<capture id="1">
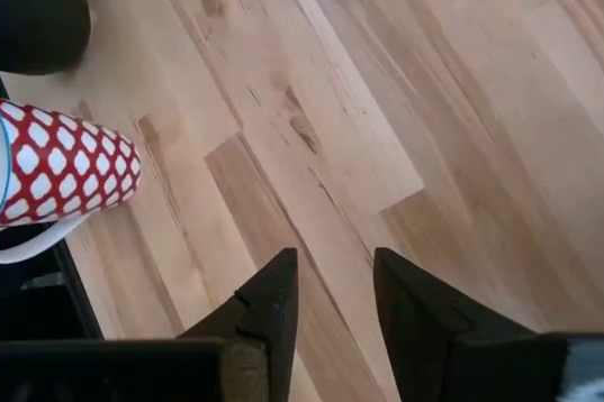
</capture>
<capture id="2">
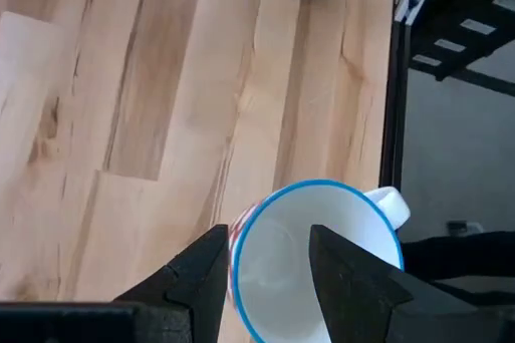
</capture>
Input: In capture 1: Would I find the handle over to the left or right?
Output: left
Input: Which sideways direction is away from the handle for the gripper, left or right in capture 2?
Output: left
